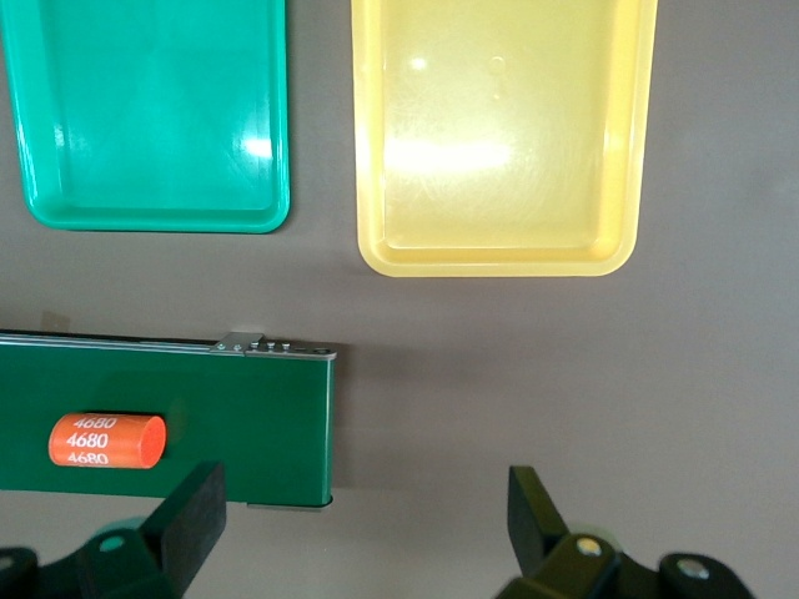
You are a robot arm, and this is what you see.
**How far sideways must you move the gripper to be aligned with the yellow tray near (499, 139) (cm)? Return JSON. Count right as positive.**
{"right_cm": 10.7}

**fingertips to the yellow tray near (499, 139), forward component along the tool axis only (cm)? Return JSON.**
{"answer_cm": 32.1}

